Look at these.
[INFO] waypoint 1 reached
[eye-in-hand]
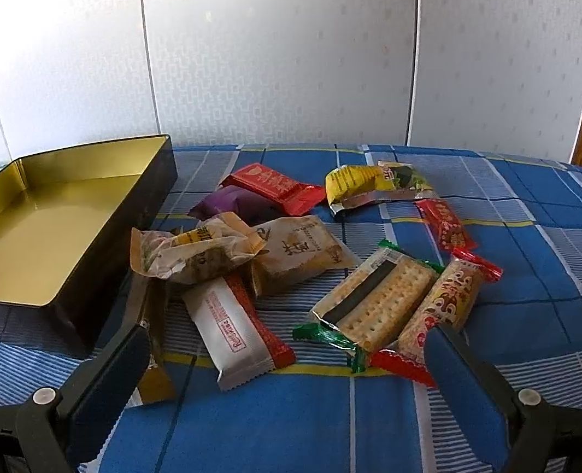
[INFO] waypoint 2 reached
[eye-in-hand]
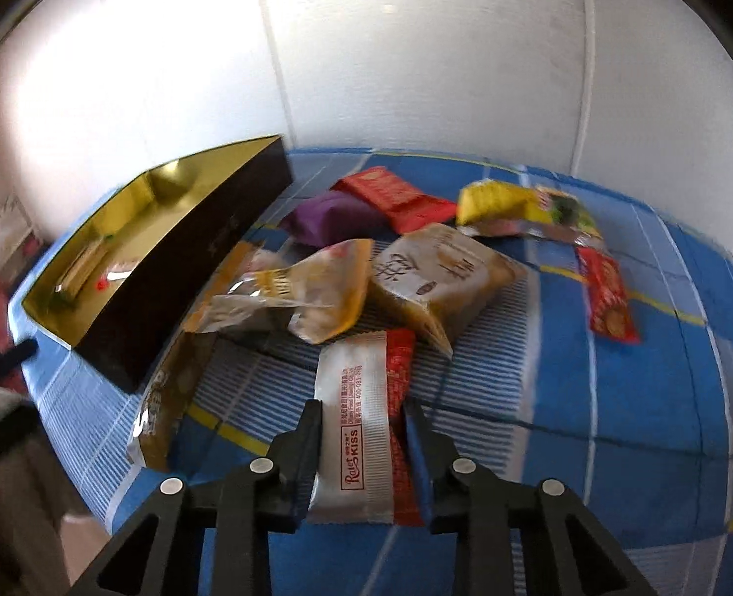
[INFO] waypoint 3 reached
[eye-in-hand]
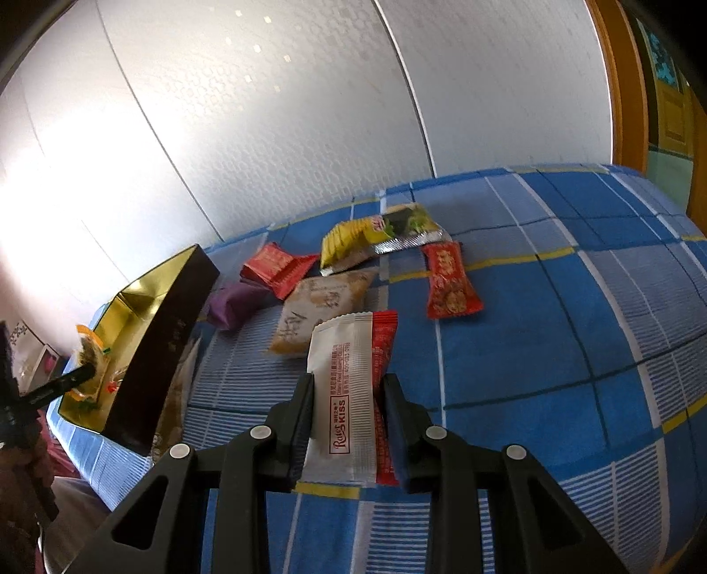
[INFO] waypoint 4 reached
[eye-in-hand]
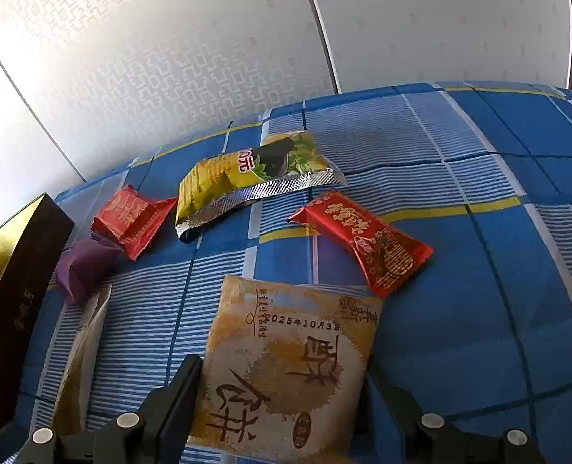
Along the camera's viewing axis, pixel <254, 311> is 4.4 inches out.
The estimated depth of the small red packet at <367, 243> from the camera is 5.7 inches.
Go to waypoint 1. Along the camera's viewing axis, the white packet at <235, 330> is 7.4 inches out.
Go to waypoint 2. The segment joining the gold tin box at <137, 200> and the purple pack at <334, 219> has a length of 14.9 inches.
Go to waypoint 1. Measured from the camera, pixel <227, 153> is 17.3 inches away.
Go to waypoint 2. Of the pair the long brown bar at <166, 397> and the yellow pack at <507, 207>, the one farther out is the yellow pack.
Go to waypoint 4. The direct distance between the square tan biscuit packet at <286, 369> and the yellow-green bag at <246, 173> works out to 5.1 inches.
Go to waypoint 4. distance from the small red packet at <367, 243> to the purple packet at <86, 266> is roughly 7.8 inches
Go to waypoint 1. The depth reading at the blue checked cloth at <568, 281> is 8.8 inches.
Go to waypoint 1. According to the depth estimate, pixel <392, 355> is 6.7 inches from the camera.
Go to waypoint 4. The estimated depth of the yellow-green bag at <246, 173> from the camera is 7.6 inches.
